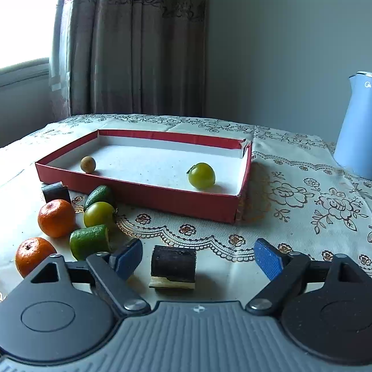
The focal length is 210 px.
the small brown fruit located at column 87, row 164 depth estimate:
0.31 meters
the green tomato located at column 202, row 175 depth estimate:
0.27 meters
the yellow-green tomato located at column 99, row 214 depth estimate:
0.20 meters
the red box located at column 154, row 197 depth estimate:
0.23 meters
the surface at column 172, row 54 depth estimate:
1.07 meters
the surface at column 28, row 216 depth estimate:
0.23 meters
